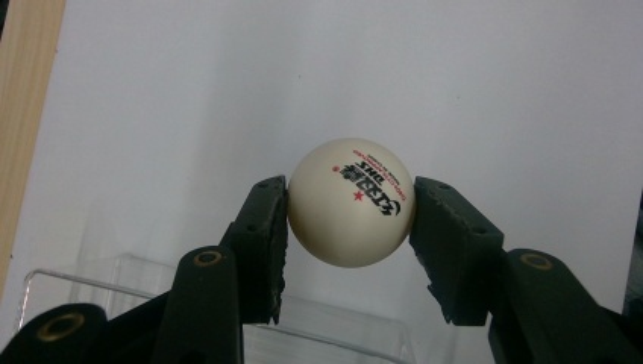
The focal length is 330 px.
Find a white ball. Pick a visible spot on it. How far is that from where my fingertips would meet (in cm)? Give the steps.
Where the fingertips would meet: at (349, 204), depth ≈ 11.4 cm
White ball: at (351, 194), depth ≈ 8.0 cm
Forward = object depth − fingertip depth = 8.0 − 11.4 = -3.4 cm
Right of the fingertips ≈ -0.2 cm
Down from the fingertips ≈ -0.4 cm
Straight-line distance = √(forward² + right² + down²) = √((-3.4)² + (-0.2)² + (-0.4)²) = 3.4 cm
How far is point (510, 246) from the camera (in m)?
0.24
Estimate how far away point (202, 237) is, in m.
0.29
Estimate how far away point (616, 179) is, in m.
0.23
